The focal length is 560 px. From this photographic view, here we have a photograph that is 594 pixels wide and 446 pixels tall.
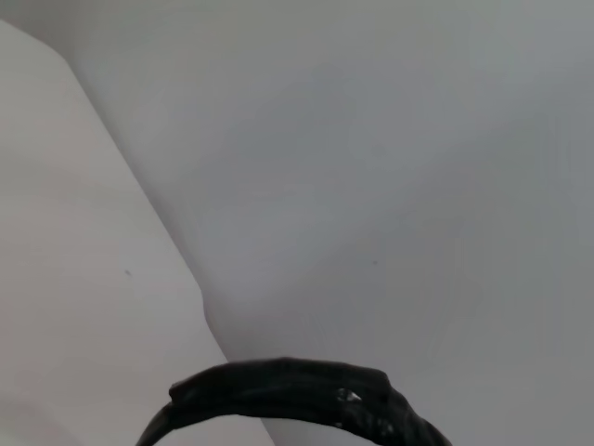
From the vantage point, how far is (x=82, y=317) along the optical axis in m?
0.405

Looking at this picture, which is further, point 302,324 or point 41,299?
point 302,324

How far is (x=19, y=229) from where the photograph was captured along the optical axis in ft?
1.383

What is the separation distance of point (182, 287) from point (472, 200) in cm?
28.4

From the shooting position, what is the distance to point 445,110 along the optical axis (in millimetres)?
492

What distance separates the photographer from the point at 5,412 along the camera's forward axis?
0.986 ft

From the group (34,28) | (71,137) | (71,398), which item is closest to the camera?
(71,398)

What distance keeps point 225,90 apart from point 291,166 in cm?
12.8

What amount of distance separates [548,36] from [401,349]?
0.283 metres

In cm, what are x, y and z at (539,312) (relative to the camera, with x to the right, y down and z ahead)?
(17.8, 6.7, 42.8)

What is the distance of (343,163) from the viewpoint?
528 millimetres

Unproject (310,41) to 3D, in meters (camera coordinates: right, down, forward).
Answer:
(0.007, -0.185, 0.572)

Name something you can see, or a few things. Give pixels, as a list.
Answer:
- handle (297, 395)

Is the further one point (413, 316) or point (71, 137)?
point (71, 137)

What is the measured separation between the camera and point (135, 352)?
42.2 centimetres

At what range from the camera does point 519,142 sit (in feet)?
1.501

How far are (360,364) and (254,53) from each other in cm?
34.1

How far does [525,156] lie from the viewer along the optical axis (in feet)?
1.487
